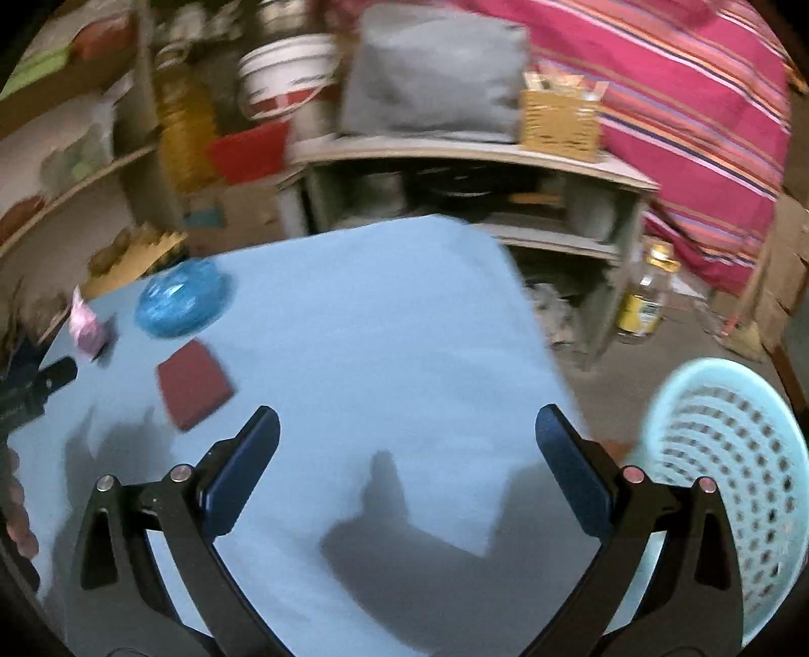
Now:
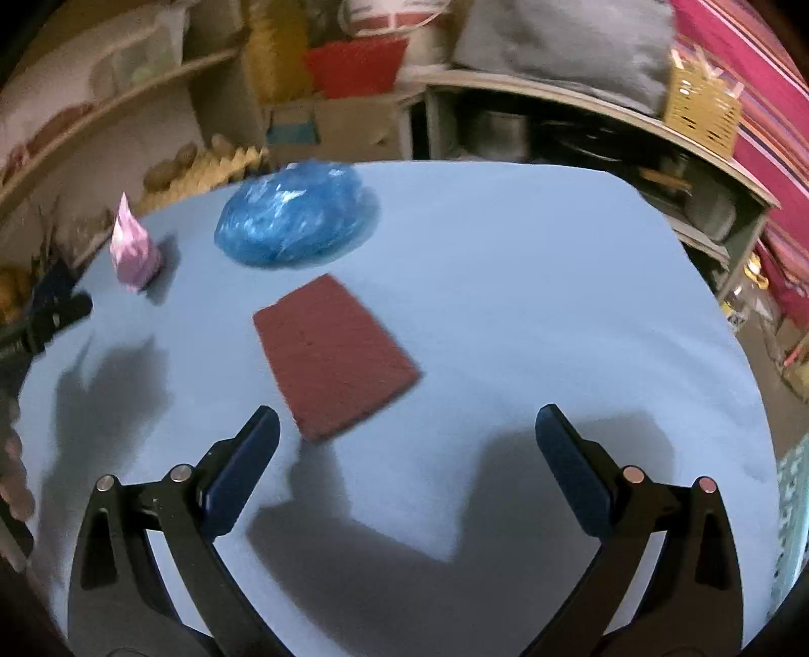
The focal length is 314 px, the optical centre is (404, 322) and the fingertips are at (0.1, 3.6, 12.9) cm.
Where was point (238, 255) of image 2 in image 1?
[150, 331]
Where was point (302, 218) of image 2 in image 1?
[182, 303]
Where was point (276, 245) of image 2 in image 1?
[169, 323]
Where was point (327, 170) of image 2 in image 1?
[199, 266]
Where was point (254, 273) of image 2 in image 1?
[161, 342]
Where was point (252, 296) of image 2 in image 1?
[158, 357]
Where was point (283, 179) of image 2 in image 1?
[173, 275]
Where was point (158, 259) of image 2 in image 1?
[104, 334]
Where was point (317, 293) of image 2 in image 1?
[189, 353]
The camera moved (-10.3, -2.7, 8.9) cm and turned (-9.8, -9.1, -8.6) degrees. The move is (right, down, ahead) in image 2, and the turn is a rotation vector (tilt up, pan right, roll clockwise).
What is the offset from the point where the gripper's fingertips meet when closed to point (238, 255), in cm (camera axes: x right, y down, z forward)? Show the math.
Same point in image 1: (150, 331)
Lens distortion: too large to triangulate
Depth ≈ 19.4 cm
Right of the camera ≈ -11.6 cm
Down from the camera ≈ -4.6 cm
From the fingertips = (right, down, depth) - fingertips = (-11.6, -4.6, 19.4) - (0.1, 3.6, 12.9) = (-11.7, -8.2, 6.5) cm
Is that point where the fingertips would close? no
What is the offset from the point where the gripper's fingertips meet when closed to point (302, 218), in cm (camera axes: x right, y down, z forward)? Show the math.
Same point in image 1: (182, 303)
Lens distortion: too large to triangulate
Depth ≈ 18.0 cm
Right of the camera ≈ -6.3 cm
Down from the camera ≈ -6.5 cm
From the fingertips = (right, down, depth) - fingertips = (-6.3, -6.5, 18.0) - (0.1, 3.6, 12.9) = (-6.4, -10.1, 5.1) cm
Is that point where the fingertips would close? no
